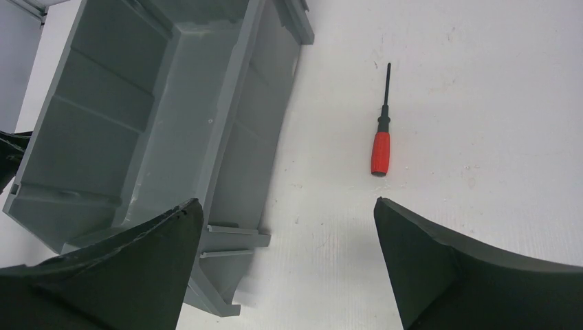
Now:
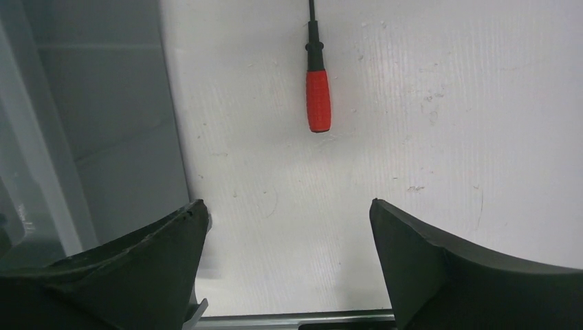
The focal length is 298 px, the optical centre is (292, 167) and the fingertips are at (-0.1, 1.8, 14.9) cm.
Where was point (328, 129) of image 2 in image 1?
[385, 174]
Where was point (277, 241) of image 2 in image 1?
[319, 275]
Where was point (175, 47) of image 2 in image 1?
[291, 110]
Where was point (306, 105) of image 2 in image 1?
[371, 155]
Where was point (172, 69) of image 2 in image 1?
[285, 123]
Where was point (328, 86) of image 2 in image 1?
[389, 145]
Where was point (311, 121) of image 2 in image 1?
[373, 165]
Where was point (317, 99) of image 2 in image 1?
[380, 150]
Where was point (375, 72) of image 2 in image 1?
[425, 143]
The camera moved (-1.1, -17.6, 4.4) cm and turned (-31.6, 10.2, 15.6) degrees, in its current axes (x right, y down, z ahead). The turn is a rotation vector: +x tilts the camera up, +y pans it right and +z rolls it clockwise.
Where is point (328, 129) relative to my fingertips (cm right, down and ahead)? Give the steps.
Match in image 1: (385, 174)
Lens distortion: small
With the camera's turn undone = (385, 174) rotated by (31.6, -10.2, -15.6) degrees = (313, -25)
Disparity in y = -25 - 129 = -154 px
Pixels from centre = -25 - 167 = -192 px
Depth = (focal length × move down - pixels from centre × move ahead) / disparity = (298 × (-17.6) - (-192) × 4.4) / (-154) = (-5244.8 - (-844.8)) / (-154) = -4400 / (-154) = 28.6 cm
Right of the camera = (x - centre x) × depth / focal length = (328 - 292) × 28.6 / 298 = 3.5 cm
Down from the camera = (y - centre y) × depth / focal length = (129 - 167) × 28.6 / 298 = -3.6 cm
From the fingertips = (right, down, depth) - fingertips = (3.5, -3.6, 28.6) - (-0.1, 1.8, 14.9) = (3.6, -5.4, 13.7) cm
Between the fingers? no
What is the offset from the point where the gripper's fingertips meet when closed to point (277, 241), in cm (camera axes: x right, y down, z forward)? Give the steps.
Match in image 1: (319, 275)
Lens distortion: small
With the camera's turn undone = (319, 275) rotated by (31.6, -10.2, -15.6) degrees = (270, 103)
Disparity in y = 103 - 241 = -138 px
Pixels from centre = 103 - 167 = -64 px
Depth = (focal length × move down - pixels from centre × move ahead) / disparity = (298 × (-17.6) - (-64) × 4.4) / (-138) = (-5244.8 - (-281.6)) / (-138) = -4963.2 / (-138) = 36.0 cm
Right of the camera = (x - centre x) × depth / focal length = (277 - 292) × 36.0 / 298 = -1.8 cm
Down from the camera = (y - centre y) × depth / focal length = (241 - 167) × 36.0 / 298 = 8.9 cm
From the fingertips = (right, down, depth) - fingertips = (-1.8, 8.9, 36.0) - (-0.1, 1.8, 14.9) = (-1.7, 7.1, 21.1) cm
Between the fingers? no
